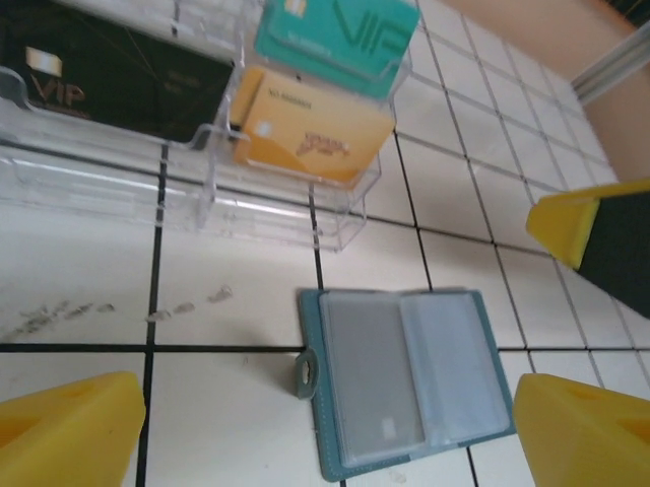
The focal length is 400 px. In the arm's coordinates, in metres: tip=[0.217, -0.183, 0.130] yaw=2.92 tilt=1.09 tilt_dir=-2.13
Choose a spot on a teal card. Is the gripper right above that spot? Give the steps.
Teal card: pixel (350, 45)
Where the gripper would land: (186, 434)
Offset right in the picture: about 0.033 m
Offset up in the picture: about 0.198 m
Picture right, in the arm's axes = (cos(yaw), sin(yaw)) = (cos(2.92), sin(2.92)) = (-0.976, 0.220)
Picture up, in the arm's axes = (-sin(yaw), cos(yaw)) = (-0.220, -0.976)
Move = offset right * picture right + offset up * picture up = 0.033 * (-0.976, 0.220) + 0.198 * (-0.220, -0.976) = (-0.076, -0.186) m
Target = tip + move = (0.217, -0.183) + (-0.076, -0.186) = (0.141, -0.369) m
Distance to move = sqrt((-0.076)^2 + (-0.186)^2) = 0.201 m
Lined up (within 0.02 m)? 0.201 >= 0.02, so no
